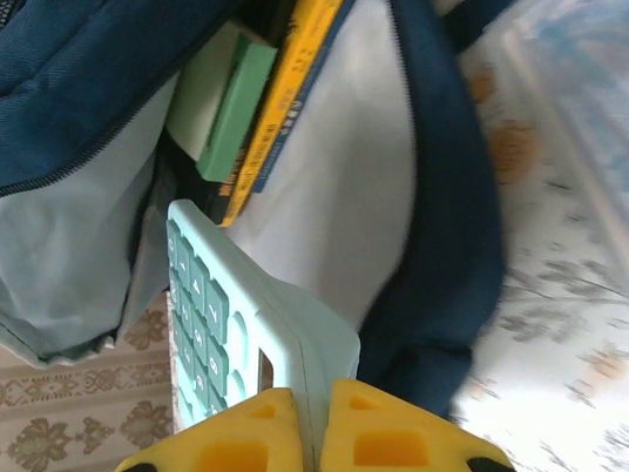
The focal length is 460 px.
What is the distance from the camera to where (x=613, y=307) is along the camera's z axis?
176 millimetres

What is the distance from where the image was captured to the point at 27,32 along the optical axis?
0.144 m

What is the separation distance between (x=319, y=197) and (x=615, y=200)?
6.33 inches

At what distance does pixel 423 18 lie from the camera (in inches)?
7.76

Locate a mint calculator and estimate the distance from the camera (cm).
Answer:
[211, 316], 14.7 cm

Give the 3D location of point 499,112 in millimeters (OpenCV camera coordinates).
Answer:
(87, -59, 217)

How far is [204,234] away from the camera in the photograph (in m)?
0.154

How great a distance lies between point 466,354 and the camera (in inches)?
7.91

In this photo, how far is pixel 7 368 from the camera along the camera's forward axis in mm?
585

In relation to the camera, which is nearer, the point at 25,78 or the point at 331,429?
the point at 331,429

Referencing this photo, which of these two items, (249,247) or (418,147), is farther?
(249,247)

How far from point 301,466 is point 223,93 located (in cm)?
24.3

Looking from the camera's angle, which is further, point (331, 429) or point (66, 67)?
point (66, 67)

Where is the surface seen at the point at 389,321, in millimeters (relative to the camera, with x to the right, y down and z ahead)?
(32, 36, 197)

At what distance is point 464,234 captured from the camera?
193 mm

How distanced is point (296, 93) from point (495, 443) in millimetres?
224

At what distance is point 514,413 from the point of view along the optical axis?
20.9cm

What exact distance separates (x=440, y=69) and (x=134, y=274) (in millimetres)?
250
